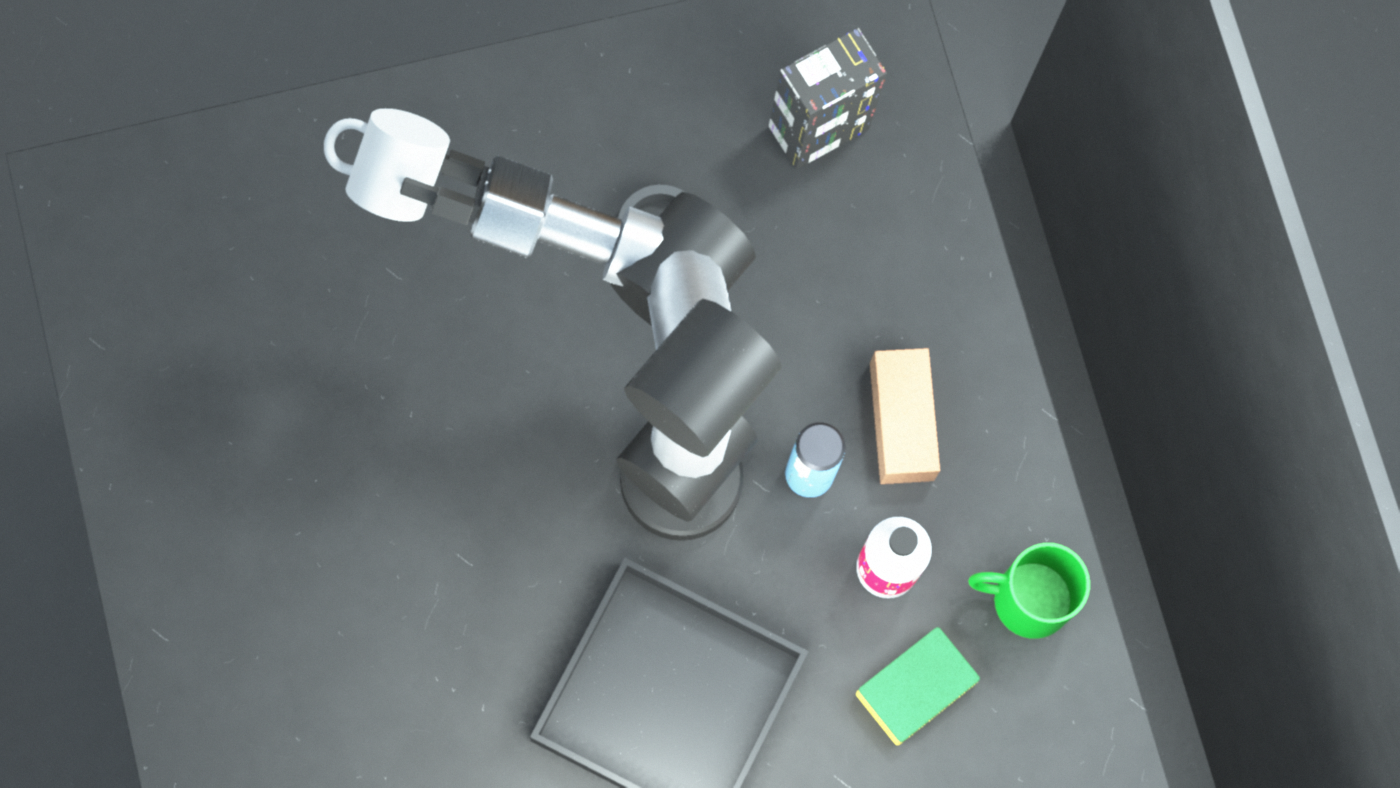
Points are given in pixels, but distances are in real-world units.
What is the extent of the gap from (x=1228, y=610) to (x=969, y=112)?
884mm

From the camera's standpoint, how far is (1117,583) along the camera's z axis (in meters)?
3.723

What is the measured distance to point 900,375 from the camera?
2.939m

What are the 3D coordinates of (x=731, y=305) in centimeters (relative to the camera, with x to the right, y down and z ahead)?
(3.5, -9.9, 300.2)

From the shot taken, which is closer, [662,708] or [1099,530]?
[662,708]

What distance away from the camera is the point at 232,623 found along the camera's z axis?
2883 millimetres

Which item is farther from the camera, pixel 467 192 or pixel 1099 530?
pixel 1099 530

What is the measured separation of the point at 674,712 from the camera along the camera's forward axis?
9.448 ft

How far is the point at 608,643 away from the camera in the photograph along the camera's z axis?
2895 mm

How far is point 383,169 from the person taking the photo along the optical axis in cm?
260.3

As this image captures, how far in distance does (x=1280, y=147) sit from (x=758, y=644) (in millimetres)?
1412

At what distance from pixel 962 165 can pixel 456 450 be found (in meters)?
0.660

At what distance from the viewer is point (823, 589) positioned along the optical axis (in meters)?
2.925

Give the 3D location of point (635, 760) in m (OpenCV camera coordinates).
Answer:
(-0.069, 0.390, 2.865)

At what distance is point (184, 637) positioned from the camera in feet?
9.438

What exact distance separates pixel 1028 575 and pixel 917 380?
0.803ft
